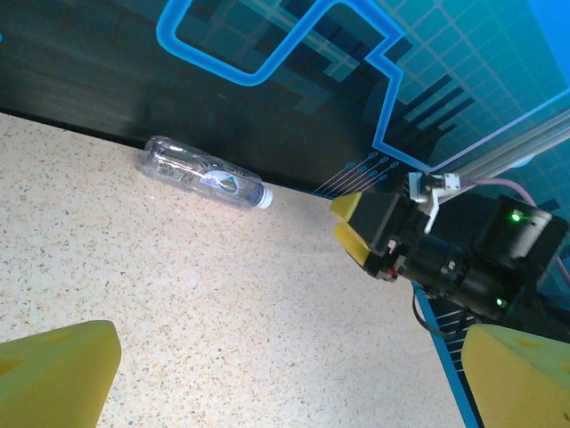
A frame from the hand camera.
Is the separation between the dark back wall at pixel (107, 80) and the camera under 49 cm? Yes
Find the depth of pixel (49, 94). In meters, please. 0.347
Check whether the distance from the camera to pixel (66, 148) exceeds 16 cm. Yes
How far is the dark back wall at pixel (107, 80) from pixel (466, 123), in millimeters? 546
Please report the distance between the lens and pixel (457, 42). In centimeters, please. 42.3
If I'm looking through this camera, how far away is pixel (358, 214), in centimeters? 34.7
